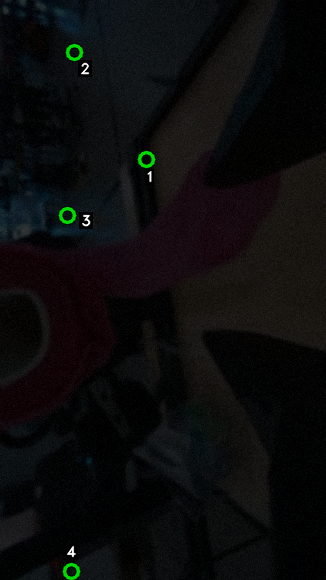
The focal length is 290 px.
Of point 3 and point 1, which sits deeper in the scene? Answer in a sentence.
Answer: The more distant is point 3.
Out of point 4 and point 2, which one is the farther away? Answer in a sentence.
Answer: Point 2 is the more distant one.
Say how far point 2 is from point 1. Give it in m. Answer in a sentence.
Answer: My estimate is 4.45 m.
